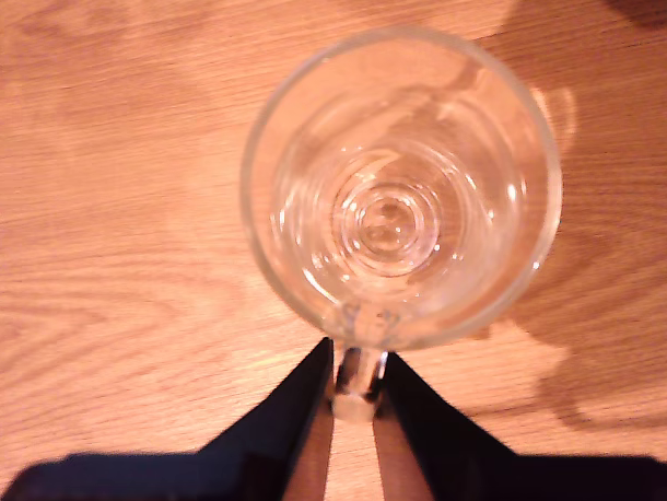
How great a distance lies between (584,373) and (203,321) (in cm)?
16.2

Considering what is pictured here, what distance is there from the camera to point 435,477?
0.069 meters

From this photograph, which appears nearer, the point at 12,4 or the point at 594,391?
the point at 594,391

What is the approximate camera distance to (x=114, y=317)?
0.237 metres

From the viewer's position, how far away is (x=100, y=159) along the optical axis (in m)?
0.242

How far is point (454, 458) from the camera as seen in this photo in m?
0.064

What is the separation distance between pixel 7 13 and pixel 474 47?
233 millimetres

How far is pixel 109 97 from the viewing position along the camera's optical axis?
24.2 centimetres

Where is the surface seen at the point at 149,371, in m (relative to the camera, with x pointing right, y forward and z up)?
(-0.085, 0.232, -0.056)

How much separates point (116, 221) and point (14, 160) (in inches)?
2.54

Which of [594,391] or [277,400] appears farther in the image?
[594,391]

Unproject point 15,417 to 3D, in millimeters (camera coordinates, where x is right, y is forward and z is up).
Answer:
(-153, 244, -81)

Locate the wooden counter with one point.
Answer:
(117, 226)

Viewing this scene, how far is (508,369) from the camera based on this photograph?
7.93 inches

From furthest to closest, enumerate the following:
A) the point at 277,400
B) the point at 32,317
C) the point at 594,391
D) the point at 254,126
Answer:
the point at 32,317 > the point at 254,126 > the point at 594,391 > the point at 277,400

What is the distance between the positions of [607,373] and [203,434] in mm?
172

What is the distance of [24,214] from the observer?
0.248 meters

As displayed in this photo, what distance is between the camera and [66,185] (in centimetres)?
24.4
